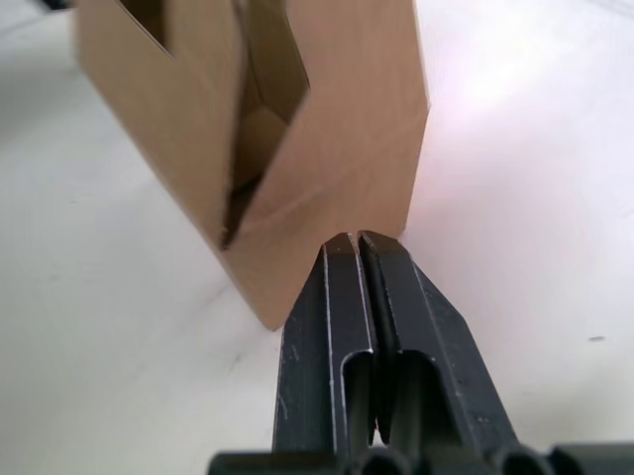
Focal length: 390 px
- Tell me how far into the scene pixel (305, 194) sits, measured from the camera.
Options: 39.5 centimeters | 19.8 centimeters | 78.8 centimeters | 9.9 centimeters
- 9.9 centimeters
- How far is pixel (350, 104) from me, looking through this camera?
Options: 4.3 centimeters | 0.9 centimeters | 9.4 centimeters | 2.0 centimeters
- 9.4 centimeters
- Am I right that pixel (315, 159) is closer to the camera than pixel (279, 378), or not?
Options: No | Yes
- No
